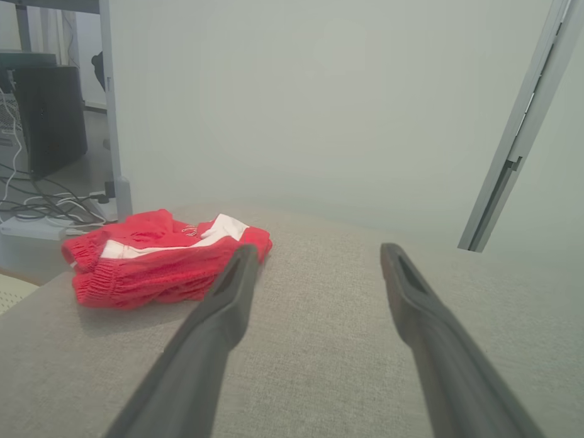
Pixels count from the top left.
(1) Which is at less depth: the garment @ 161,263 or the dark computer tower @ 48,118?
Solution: Closer: the garment
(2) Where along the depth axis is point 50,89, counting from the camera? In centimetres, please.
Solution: The depth is 149.8 centimetres.
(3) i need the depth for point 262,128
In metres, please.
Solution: It's about 0.782 metres away.
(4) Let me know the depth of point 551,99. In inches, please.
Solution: I'd estimate 23.9 inches.
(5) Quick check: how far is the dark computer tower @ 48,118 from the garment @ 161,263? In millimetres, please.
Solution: It's about 1686 millimetres.
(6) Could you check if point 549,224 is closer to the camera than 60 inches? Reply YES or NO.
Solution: YES
